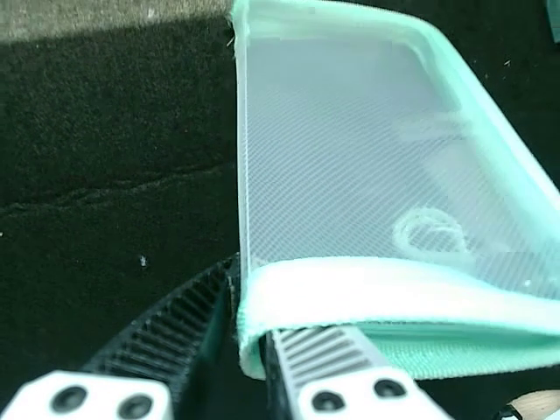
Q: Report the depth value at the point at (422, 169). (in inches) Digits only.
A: 8.1
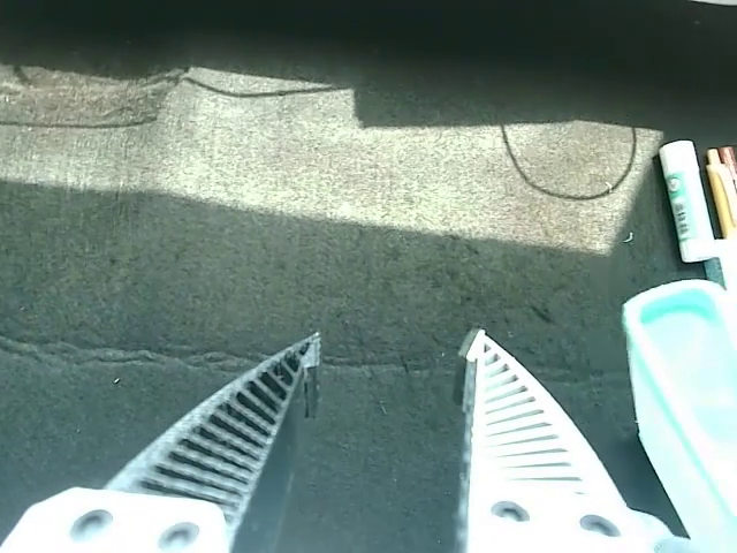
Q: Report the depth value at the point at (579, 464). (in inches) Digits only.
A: 3.4
